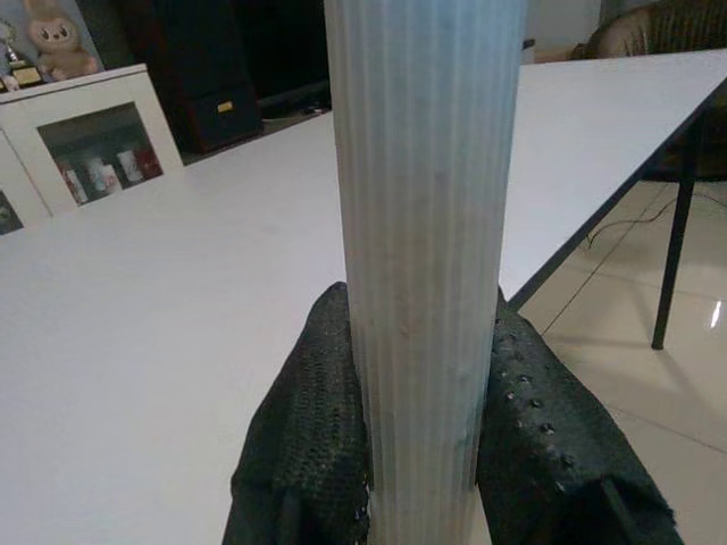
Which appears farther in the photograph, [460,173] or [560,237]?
[560,237]

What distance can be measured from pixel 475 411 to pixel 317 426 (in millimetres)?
25

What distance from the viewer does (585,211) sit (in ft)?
1.325

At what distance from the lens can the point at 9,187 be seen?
98.6 centimetres

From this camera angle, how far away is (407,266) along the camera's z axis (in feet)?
0.195

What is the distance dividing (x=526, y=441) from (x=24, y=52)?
1.596 metres

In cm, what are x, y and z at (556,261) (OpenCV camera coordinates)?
(14.7, -0.9, 36.0)

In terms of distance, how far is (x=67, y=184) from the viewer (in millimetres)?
1099

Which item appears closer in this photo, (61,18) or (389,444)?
(389,444)

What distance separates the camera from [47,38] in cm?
121.9

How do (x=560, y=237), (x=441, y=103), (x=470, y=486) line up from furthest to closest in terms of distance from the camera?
(x=560, y=237) > (x=470, y=486) > (x=441, y=103)

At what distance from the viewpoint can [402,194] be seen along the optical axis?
0.188 feet

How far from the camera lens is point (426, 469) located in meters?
0.071

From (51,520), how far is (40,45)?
141.8 centimetres

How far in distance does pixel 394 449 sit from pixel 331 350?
0.70 inches

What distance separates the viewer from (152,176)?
123.4 centimetres

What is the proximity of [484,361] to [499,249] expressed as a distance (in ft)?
0.054

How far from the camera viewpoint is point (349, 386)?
0.066m

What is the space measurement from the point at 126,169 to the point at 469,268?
1.321m

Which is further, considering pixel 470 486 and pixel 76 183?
pixel 76 183

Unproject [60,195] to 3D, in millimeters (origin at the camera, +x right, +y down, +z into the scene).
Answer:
(-708, -180, 1060)

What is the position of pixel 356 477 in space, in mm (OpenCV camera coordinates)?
(-1, 26, 58)

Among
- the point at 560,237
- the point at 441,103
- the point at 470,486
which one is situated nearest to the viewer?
the point at 441,103
